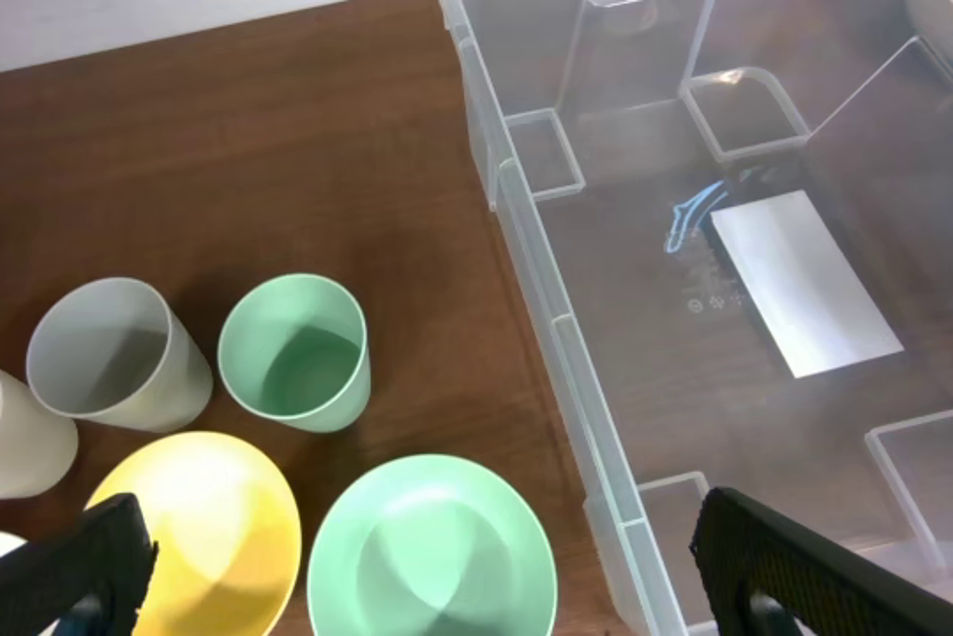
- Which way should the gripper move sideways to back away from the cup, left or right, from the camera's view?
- right
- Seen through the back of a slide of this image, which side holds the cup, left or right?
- right
